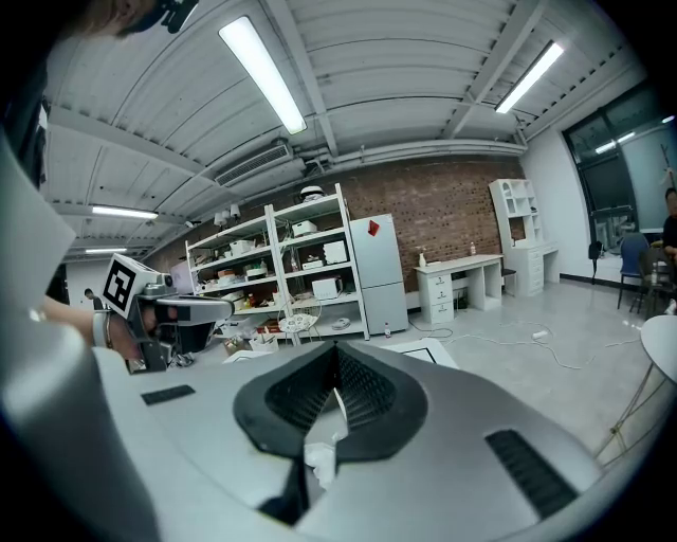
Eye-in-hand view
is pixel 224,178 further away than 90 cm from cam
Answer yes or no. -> Yes.
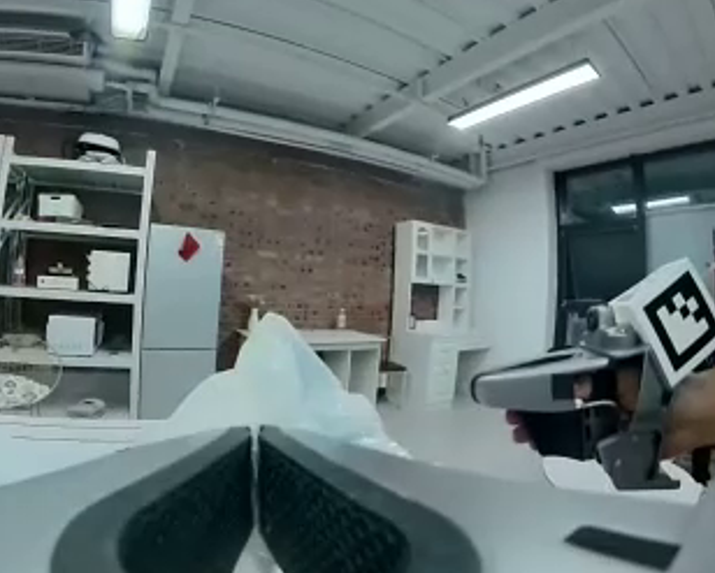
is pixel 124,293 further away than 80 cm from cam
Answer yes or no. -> Yes.
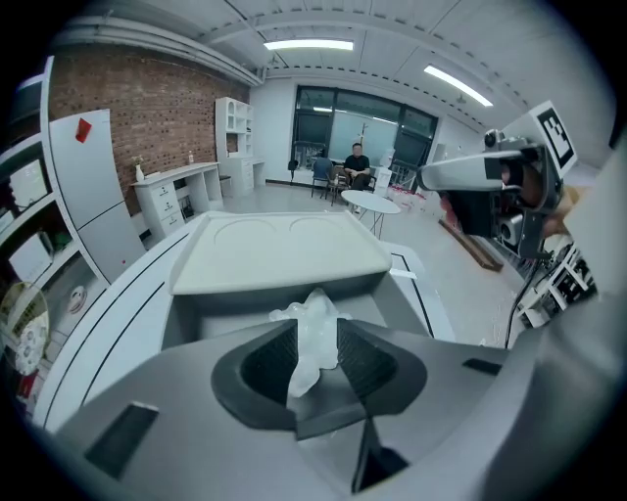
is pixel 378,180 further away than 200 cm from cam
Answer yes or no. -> Yes.
